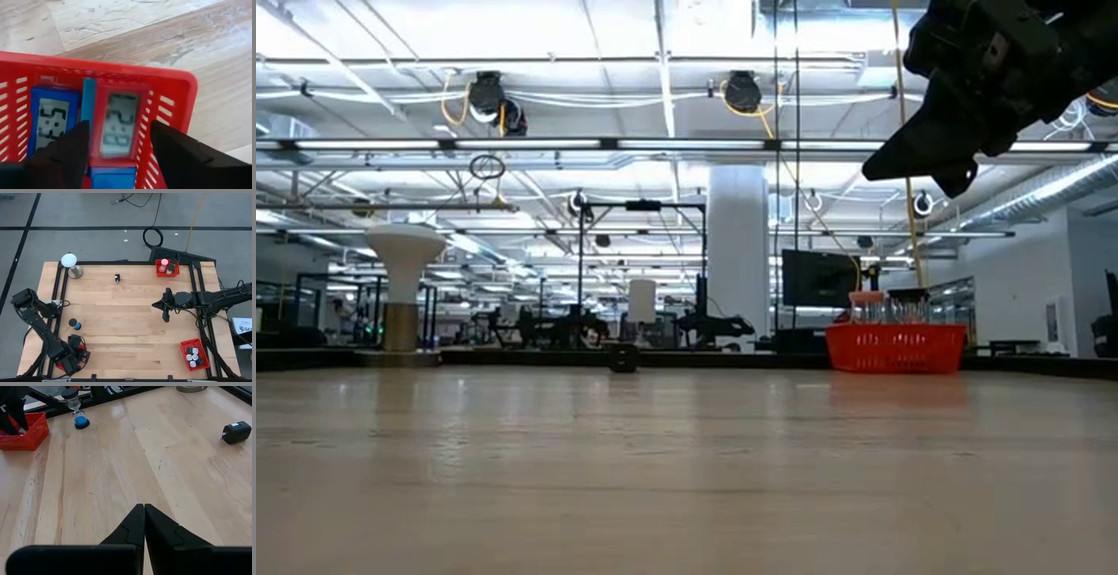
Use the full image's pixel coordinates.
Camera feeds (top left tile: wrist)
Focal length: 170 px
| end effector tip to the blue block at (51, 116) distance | 49 mm. |
